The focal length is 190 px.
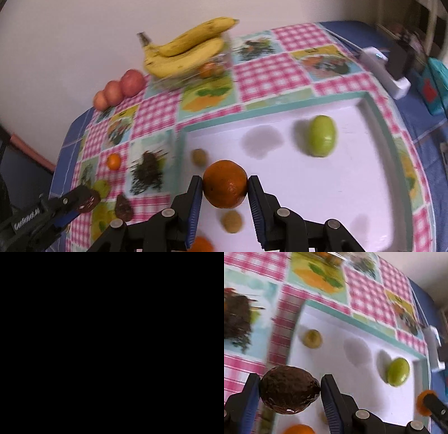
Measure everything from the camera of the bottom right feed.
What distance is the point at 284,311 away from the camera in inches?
9.68

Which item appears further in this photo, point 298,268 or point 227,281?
point 298,268

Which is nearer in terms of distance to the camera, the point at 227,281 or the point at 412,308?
the point at 227,281

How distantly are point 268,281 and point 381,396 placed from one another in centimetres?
25.1

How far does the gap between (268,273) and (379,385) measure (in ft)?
0.809

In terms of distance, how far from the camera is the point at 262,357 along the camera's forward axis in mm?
208

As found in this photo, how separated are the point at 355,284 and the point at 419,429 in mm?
329

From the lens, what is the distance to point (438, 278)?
22.32 inches

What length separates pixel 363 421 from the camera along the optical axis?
0.073 m

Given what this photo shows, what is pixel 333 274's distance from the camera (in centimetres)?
33.3

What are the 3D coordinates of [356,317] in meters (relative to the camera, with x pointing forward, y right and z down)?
(0.316, 0.035, -0.043)

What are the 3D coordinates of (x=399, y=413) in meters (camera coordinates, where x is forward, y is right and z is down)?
(0.309, 0.119, 0.125)

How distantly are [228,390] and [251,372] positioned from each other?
0.112 feet

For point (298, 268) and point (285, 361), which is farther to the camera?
point (298, 268)

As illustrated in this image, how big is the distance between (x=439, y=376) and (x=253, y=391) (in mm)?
502

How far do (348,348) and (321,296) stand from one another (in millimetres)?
90

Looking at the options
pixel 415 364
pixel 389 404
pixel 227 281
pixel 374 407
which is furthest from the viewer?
pixel 415 364

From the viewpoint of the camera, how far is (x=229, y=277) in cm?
21.2

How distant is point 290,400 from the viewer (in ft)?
0.333

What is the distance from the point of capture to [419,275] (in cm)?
55.6

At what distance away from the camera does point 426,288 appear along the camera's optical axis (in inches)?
24.03

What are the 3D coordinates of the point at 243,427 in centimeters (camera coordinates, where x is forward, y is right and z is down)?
(6.5, -3.6, 3.6)

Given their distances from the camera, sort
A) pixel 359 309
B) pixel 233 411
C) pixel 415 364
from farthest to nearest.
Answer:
pixel 415 364 > pixel 359 309 > pixel 233 411
